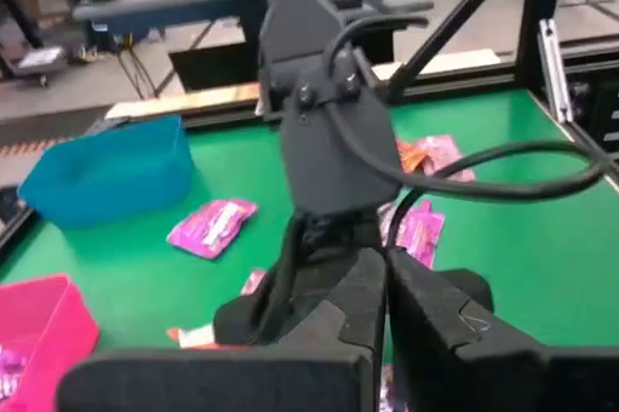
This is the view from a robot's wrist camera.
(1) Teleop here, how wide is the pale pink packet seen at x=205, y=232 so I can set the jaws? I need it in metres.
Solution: 0.083
